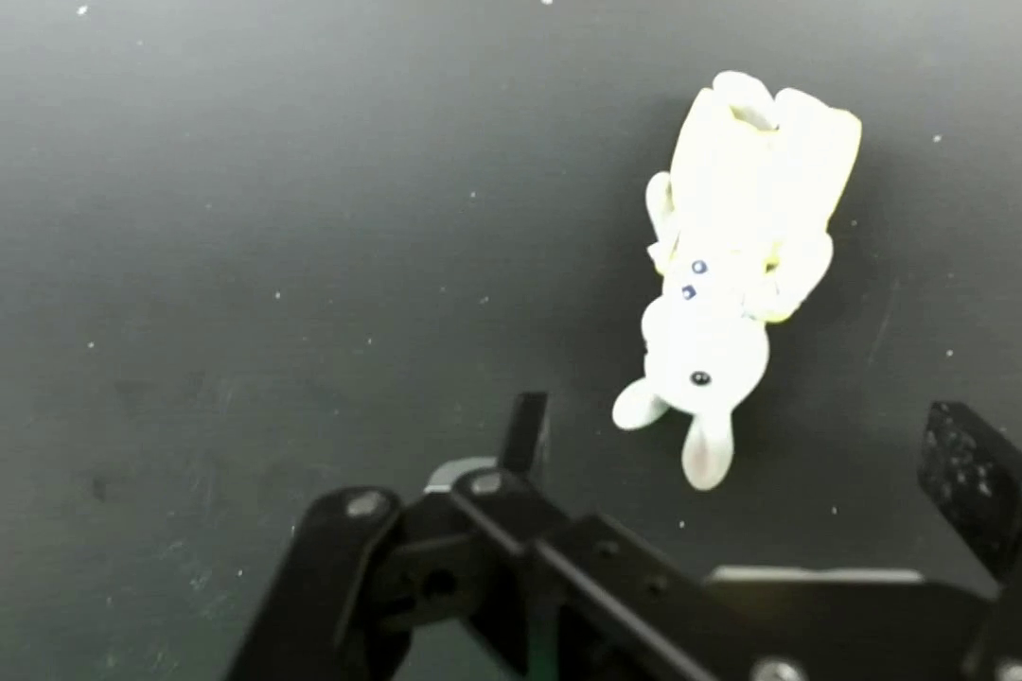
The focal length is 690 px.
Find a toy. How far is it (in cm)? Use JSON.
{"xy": [719, 312], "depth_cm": 15.8}
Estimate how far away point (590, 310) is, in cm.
19.5
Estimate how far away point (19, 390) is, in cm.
22.2
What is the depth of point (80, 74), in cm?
18.5
